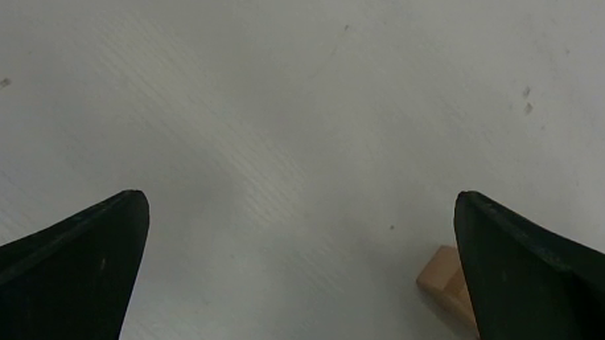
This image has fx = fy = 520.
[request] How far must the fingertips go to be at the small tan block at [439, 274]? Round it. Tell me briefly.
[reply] The small tan block at [439, 274] sits 18 cm from the gripper's fingertips.
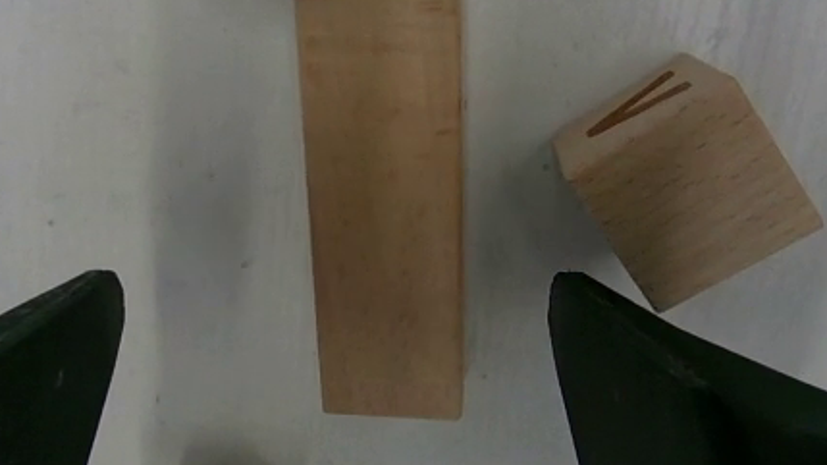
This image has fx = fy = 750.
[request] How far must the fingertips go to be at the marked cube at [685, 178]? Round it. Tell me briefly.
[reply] The marked cube at [685, 178] sits 7 cm from the gripper's fingertips.
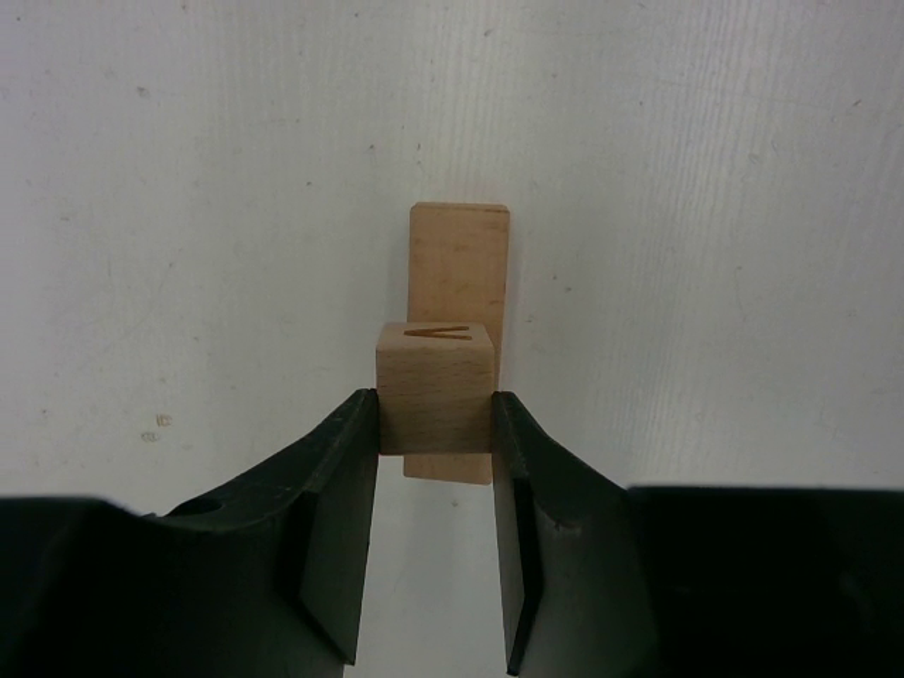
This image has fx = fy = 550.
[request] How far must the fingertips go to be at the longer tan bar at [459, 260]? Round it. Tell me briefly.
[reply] The longer tan bar at [459, 260] sits 5 cm from the gripper's fingertips.
